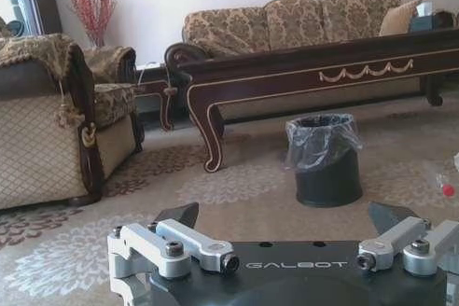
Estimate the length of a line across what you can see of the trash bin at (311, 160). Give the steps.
Real size: about 22.6 cm
Edges: (286, 160), (357, 160)
Size in the image = 357 - 286 = 71 px
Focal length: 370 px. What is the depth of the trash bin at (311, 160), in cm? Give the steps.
Depth = focal length * real size / size in the image = 370 * 22.6 / 71 = 117.8 cm
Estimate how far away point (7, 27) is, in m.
2.08
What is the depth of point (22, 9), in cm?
299.5
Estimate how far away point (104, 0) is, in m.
3.36
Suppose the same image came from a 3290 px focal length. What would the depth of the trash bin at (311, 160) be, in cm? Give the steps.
Depth = focal length * real size / size in the image = 3290 * 22.6 / 71 = 1047.2 cm
